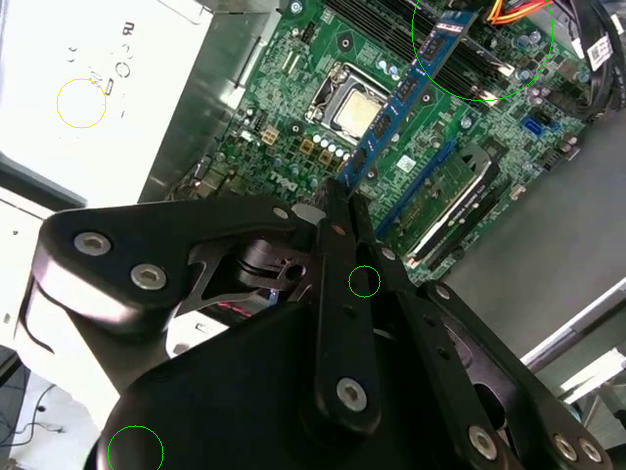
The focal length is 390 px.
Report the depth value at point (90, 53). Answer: around 16.7 cm
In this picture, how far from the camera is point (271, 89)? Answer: around 30.7 cm
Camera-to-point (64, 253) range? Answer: around 7.0 cm
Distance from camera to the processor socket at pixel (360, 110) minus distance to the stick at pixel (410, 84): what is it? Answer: around 14.0 cm
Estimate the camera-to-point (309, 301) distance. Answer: around 9.5 cm
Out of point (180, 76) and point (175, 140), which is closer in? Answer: point (180, 76)
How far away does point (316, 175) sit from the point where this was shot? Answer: around 34.0 cm
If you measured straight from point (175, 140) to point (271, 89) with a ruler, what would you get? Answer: around 12.2 cm
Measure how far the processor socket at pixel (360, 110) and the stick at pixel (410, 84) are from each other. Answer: around 14.4 cm
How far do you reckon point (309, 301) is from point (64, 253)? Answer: around 5.3 cm
